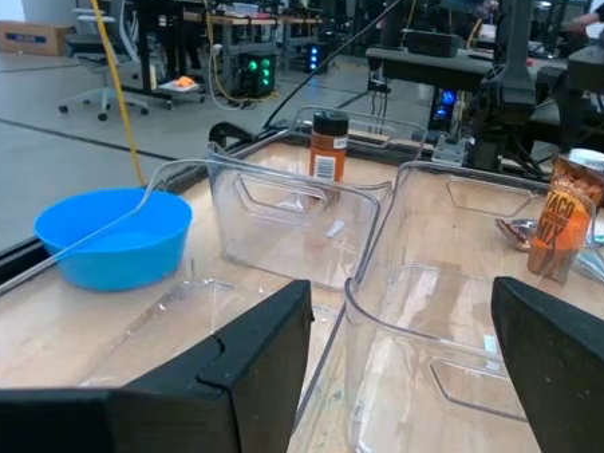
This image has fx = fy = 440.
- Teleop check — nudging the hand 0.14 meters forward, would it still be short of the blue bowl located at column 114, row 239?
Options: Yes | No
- Yes
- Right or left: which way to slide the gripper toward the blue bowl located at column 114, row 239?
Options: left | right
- left
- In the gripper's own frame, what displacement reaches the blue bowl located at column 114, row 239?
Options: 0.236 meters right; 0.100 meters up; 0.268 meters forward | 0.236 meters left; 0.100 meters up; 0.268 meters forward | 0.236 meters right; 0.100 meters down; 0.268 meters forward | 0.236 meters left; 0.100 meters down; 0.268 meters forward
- 0.236 meters left; 0.100 meters down; 0.268 meters forward
